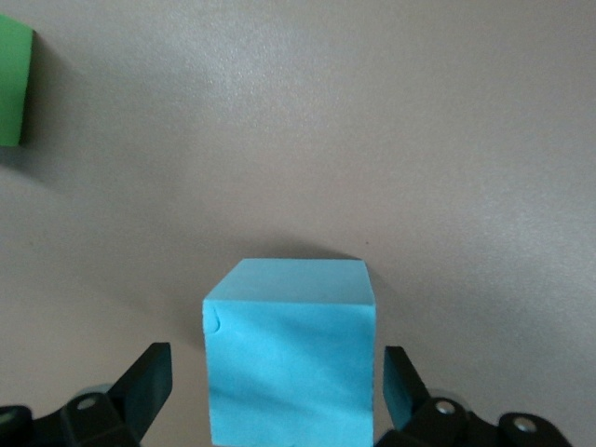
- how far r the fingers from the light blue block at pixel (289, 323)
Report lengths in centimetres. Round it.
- about 5 centimetres
